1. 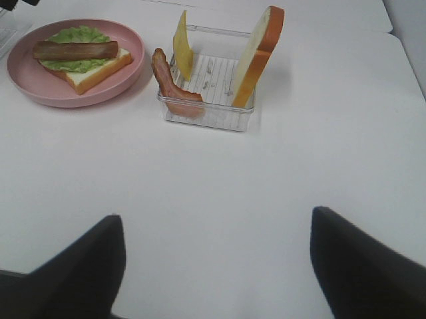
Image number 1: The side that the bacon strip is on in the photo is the left.
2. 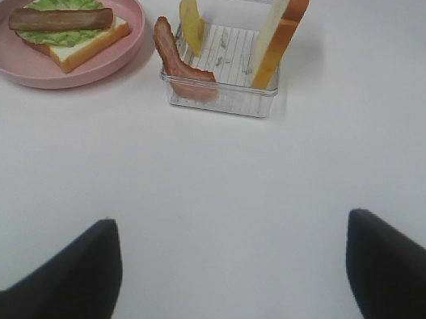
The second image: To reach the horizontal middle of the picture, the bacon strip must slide right.
